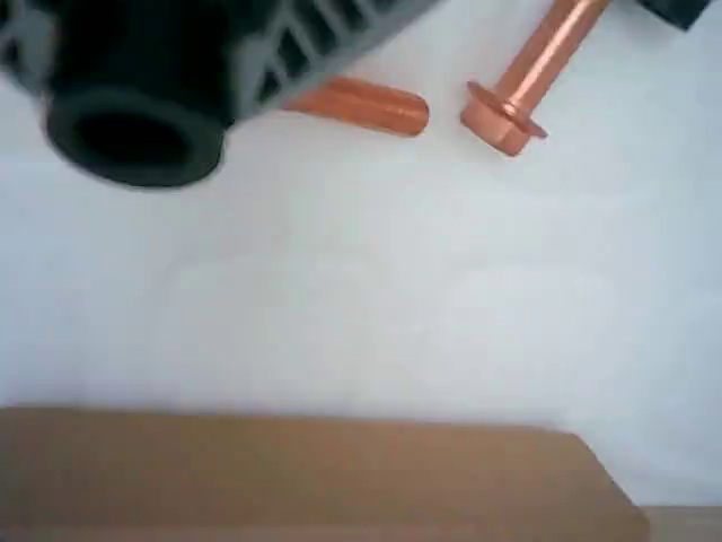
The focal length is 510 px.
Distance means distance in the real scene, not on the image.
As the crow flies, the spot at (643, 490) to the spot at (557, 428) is 4.0cm.
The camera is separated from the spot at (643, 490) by 18.6cm.
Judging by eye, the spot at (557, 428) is 18.3cm from the camera.
